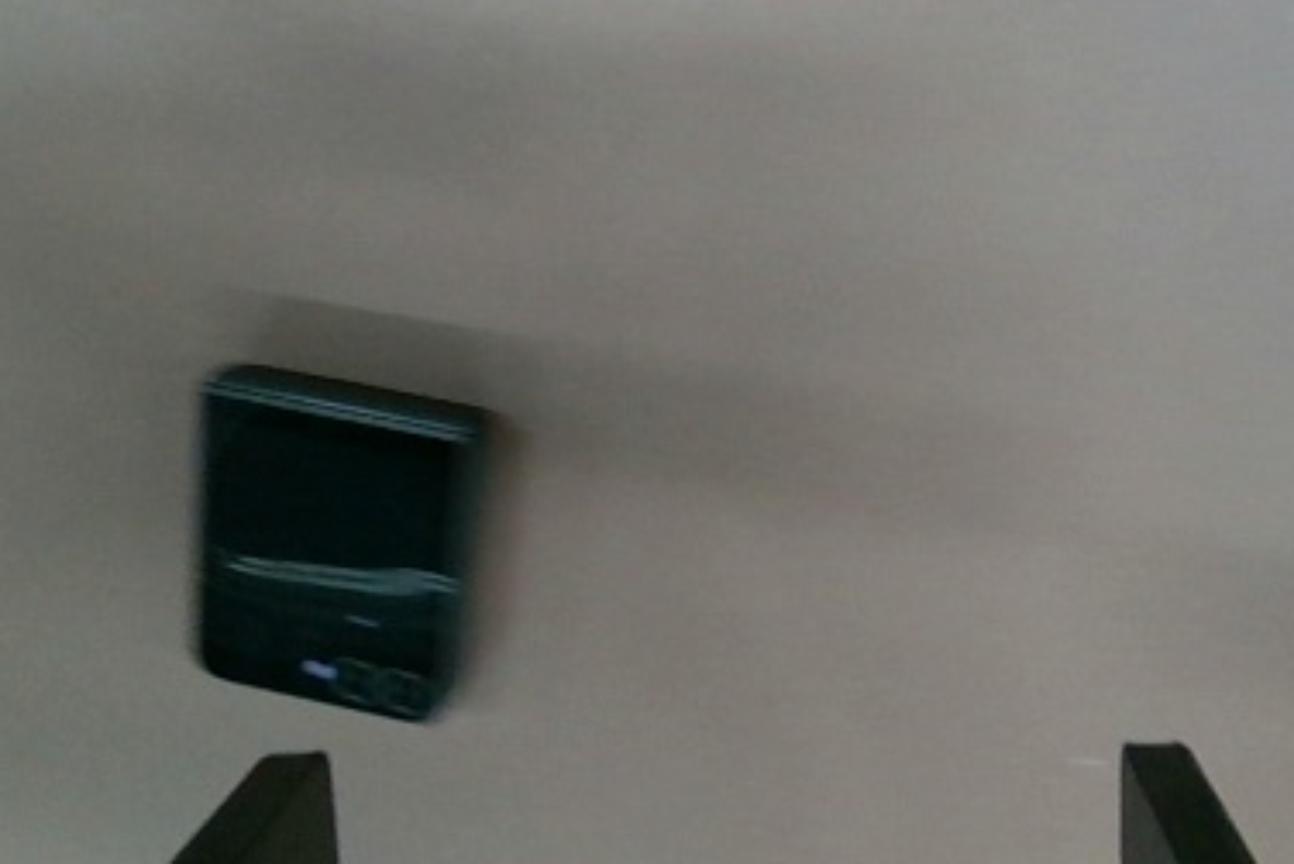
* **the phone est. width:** 72 mm.
